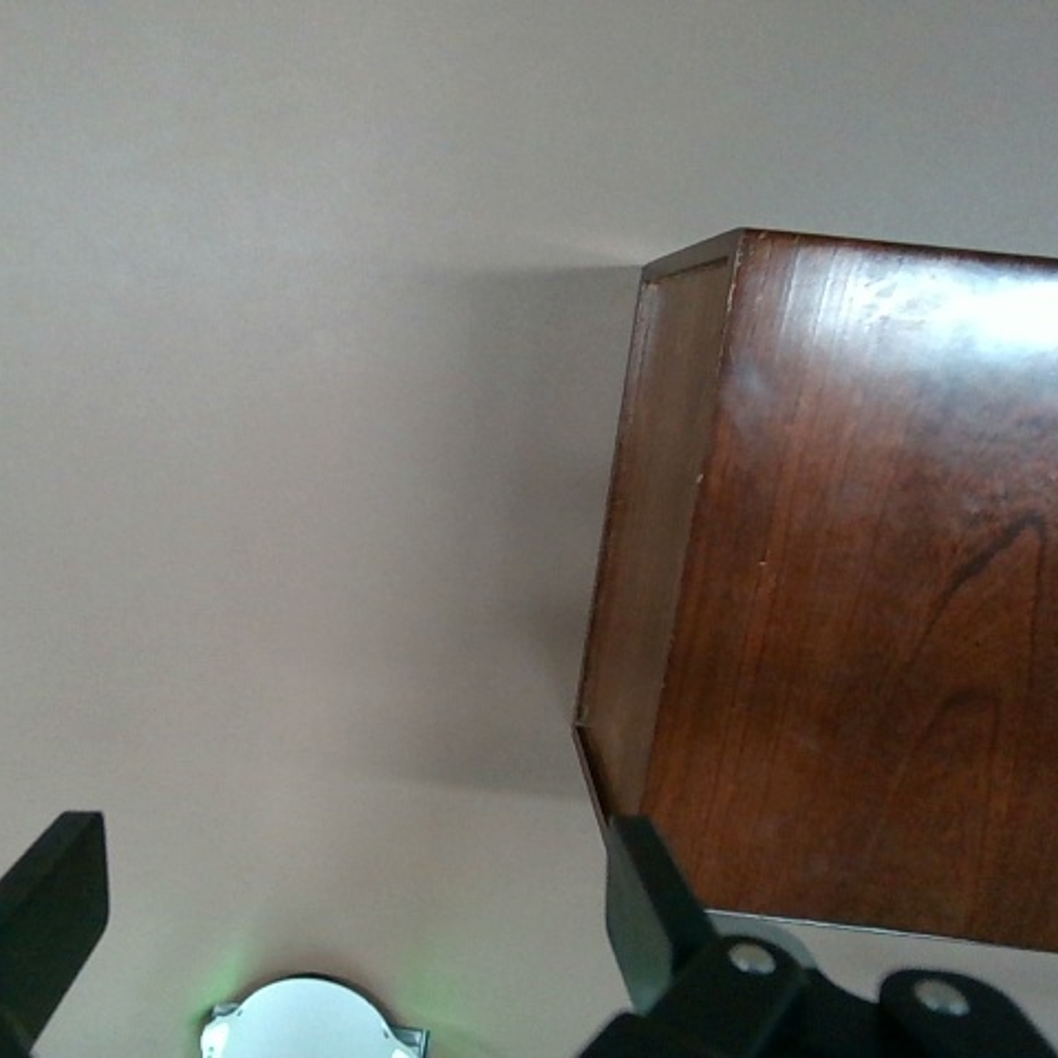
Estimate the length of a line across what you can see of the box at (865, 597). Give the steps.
Actual size ~ 33.9 cm
Edges: (833, 920), (901, 247)
Apparent size = sqrt((901 - 833)**2 + (920 - 247)**2) = 676 px
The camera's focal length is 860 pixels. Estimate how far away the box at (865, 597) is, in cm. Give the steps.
Depth = focal length * actual size / apparent size = 860 * 33.9 / 676 = 43.1 cm
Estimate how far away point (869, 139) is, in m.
0.56
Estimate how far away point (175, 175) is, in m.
0.58
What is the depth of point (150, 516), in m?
0.64
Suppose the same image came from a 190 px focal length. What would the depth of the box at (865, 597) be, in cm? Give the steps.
Depth = focal length * actual size / apparent size = 190 * 33.9 / 676 = 9.5 cm
